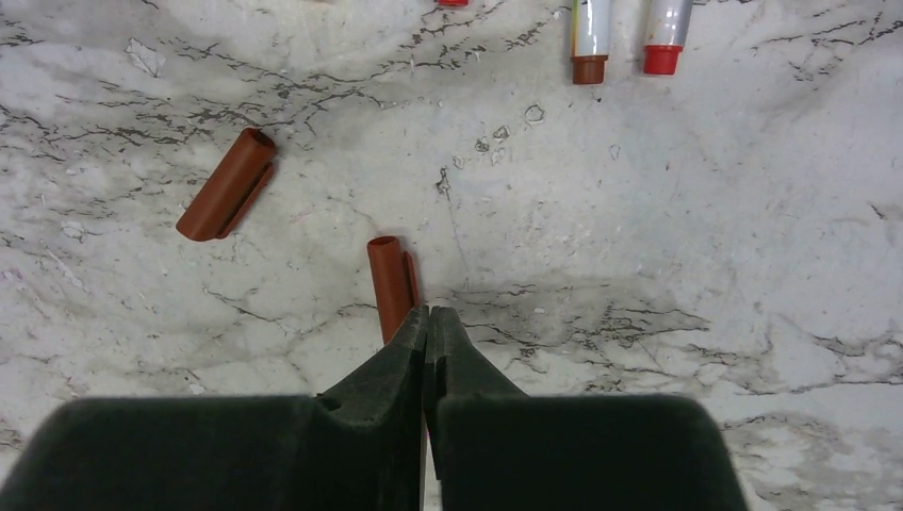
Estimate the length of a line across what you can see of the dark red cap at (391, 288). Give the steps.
Real size ≈ 1.5 cm
Opposite edges: (375, 291), (417, 284)
Size in pixels = √((417 − 375)² + (291 − 284)²) = 43 px
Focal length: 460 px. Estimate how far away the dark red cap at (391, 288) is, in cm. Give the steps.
Depth = focal length × real size / size in pixels = 460 × 1.5 / 43 = 16.0 cm
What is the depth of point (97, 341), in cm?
17.8
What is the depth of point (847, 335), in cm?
16.9
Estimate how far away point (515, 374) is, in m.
0.179
